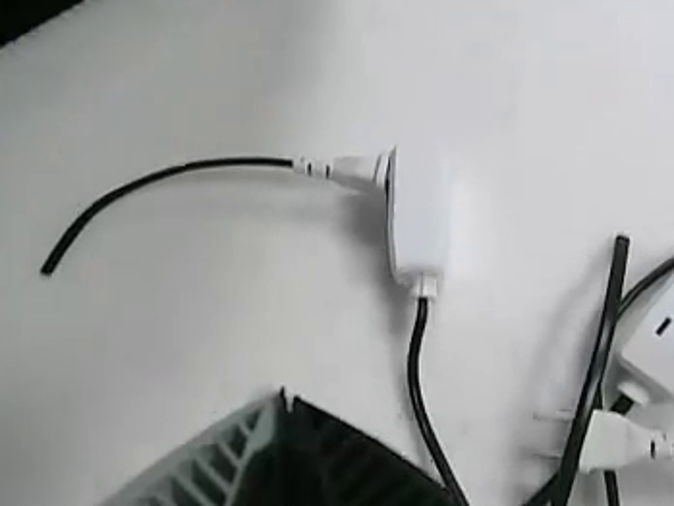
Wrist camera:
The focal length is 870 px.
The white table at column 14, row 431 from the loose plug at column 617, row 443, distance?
234 millimetres
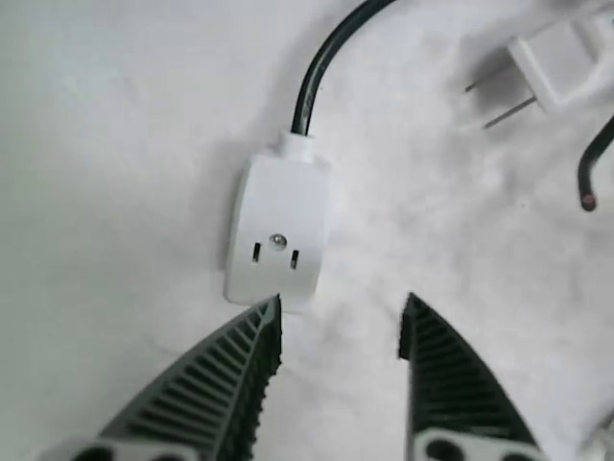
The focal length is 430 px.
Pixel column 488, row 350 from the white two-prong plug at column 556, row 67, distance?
108 millimetres
